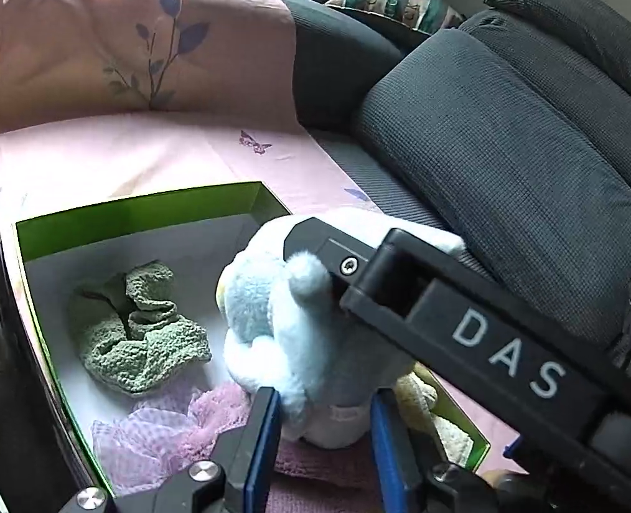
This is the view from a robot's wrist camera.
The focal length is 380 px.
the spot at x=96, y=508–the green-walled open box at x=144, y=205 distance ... 0.218 metres
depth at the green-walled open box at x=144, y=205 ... 0.244 metres
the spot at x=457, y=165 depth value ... 0.630 metres
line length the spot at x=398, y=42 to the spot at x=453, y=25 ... 0.152 metres
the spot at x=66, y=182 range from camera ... 0.307 metres
